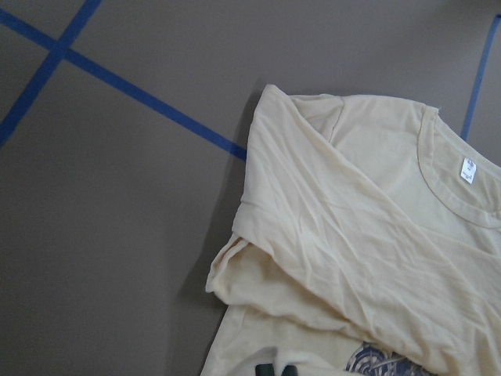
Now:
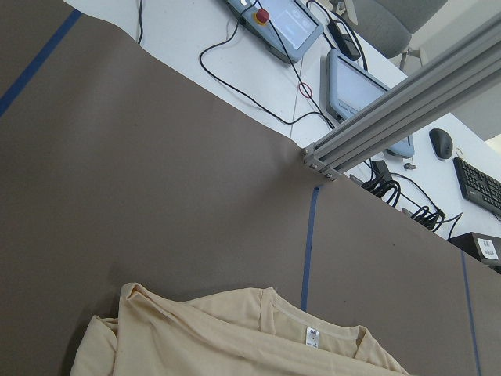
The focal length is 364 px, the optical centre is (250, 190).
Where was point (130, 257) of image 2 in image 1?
[302, 40]
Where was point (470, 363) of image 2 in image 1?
out of view
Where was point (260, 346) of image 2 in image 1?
[416, 158]
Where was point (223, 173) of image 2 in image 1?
out of view
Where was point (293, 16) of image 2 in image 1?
out of view
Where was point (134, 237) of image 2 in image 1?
[306, 22]
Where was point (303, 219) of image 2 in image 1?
[477, 48]
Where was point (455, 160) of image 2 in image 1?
out of view
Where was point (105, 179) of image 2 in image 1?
out of view
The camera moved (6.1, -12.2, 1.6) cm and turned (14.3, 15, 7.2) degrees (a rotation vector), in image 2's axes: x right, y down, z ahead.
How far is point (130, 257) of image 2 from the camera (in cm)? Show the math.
In image 1: (302, 40)
Lens distortion: small
Without the rotation = (302, 40) rotated by (-14.3, -15, -7.2) degrees = (193, 139)
Shift in y = 139 - 257 = -118 px
Pixels from centre = 139 - 190 = -51 px
Depth = (focal length * move down - pixels from centre * move ahead) / shift = (364 * (-12.2) - (-51) * 1.6) / (-118) = (-4440.8 - (-81.6)) / (-118) = -4359.2 / (-118) = 36.9 cm
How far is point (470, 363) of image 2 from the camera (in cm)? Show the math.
In image 1: out of view, so can't triangulate
Depth ~ 62.3 cm
